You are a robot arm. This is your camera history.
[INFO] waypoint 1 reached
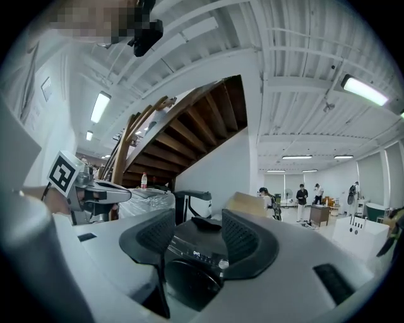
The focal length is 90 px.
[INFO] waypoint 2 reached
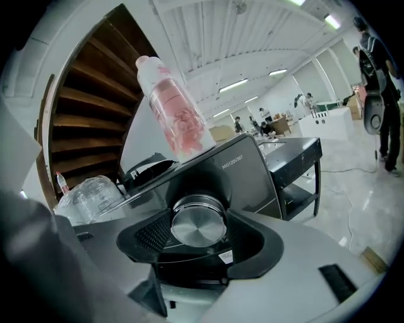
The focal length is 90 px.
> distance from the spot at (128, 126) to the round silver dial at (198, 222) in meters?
1.90 m.
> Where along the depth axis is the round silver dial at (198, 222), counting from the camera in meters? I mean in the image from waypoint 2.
0.08 m.
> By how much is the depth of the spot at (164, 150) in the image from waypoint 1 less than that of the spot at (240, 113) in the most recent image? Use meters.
3.09 m.
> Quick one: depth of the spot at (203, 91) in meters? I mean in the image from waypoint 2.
2.85 m.
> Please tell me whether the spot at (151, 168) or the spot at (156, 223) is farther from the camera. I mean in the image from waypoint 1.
The spot at (151, 168).
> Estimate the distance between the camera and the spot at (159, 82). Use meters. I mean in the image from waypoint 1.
0.99 m.
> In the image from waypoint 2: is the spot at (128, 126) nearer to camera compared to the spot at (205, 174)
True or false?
False.
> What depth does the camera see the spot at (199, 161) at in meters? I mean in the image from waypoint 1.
2.17 m.
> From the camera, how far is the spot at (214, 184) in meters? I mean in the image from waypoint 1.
1.95 m.
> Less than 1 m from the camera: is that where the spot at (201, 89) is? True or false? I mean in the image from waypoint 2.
False.
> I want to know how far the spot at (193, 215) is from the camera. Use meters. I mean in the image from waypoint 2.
0.08 m.
